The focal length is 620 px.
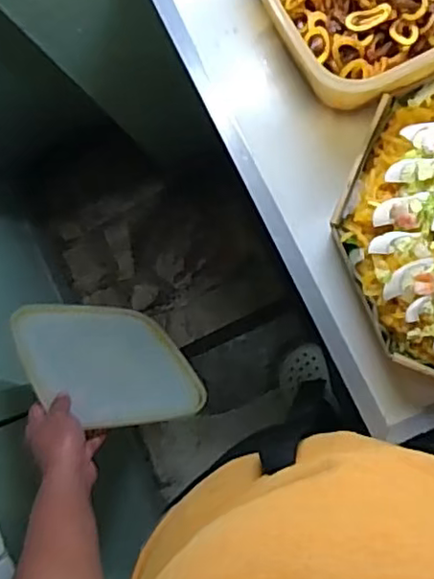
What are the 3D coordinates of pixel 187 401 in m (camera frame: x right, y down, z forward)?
(-0.036, 0.138, 0.785)

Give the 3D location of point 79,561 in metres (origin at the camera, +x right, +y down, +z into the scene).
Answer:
(-0.106, 0.210, 0.495)

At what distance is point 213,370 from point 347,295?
775 mm

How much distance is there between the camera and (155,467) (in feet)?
4.540

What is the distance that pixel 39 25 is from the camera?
67.2 centimetres

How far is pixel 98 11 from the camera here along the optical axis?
0.692 meters

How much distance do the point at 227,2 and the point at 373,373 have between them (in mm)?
390

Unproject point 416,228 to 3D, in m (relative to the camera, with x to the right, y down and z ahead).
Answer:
(0.176, -0.054, 0.537)

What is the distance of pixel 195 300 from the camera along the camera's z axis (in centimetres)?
135.1

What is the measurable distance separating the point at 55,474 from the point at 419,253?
0.384m

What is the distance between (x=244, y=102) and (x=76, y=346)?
1.165ft

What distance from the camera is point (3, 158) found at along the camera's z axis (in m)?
1.246

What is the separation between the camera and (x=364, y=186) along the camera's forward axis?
557mm

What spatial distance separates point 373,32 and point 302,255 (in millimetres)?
216

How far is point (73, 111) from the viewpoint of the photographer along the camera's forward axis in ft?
4.284

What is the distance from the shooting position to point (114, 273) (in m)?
1.388

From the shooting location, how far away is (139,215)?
1350 millimetres
